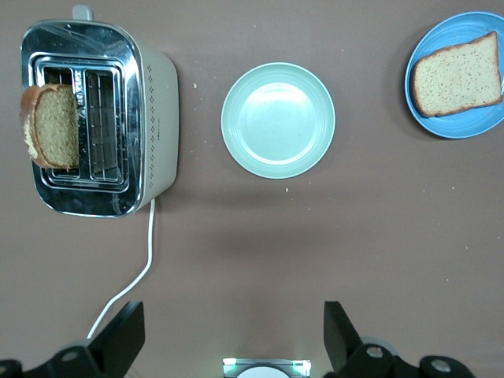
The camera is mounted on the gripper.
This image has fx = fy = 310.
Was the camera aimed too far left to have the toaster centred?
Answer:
no
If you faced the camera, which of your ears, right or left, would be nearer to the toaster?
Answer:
right
